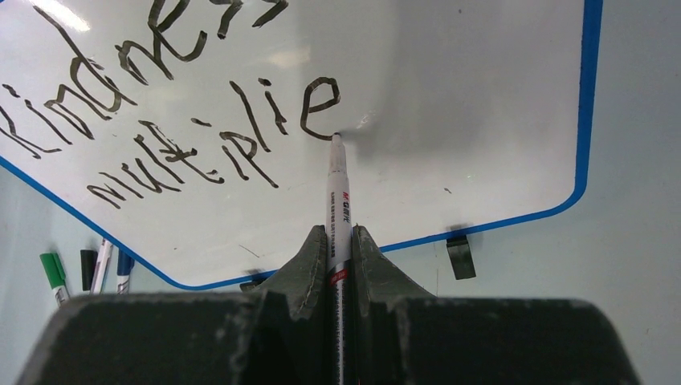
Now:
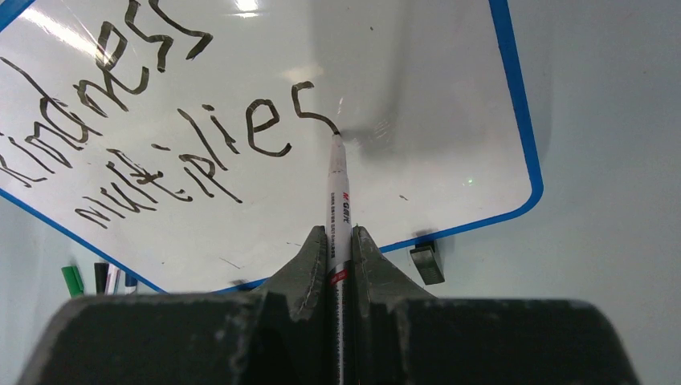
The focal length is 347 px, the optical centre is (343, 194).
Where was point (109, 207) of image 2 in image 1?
[127, 185]
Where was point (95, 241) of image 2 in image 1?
[103, 221]
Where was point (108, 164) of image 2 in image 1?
[137, 137]
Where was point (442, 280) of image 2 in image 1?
[473, 275]
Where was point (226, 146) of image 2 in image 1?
[274, 125]
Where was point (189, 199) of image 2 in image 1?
[221, 181]
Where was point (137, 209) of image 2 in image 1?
[159, 189]
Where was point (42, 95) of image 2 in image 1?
[76, 55]
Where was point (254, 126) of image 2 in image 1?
[311, 106]
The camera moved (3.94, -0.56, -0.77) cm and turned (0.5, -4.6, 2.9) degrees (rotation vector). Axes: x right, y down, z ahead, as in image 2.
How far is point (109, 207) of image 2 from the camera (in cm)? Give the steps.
In image 1: (127, 185)
Lens distortion: small
With the camera's turn undone = (127, 185) rotated by (-0.5, 4.6, -2.9) degrees = (164, 198)
Shift in x = 164 − 109 = 55 px
Pixels from centre = 164 − 343 = -179 px
Depth = (focal length × move right − pixels from centre × move ahead) ÷ shift = (347 × 3.94 − (-179) × (-0.77)) ÷ 55 = (1367.18 − 137.83) ÷ 55 = 1229.35 ÷ 55 = 22.4 cm
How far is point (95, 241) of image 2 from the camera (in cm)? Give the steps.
In image 1: (103, 221)
Lens distortion: small
With the camera's turn undone = (103, 221) rotated by (-0.5, 4.6, -2.9) degrees = (144, 233)
Shift in x = 144 − 95 = 49 px
Pixels from centre = 144 − 343 = -199 px
Depth = (focal length × move right − pixels from centre × move ahead) ÷ shift = (347 × 3.94 − (-199) × (-0.77)) ÷ 49 = (1367.18 − 153.23) ÷ 49 = 1213.95 ÷ 49 = 24.8 cm
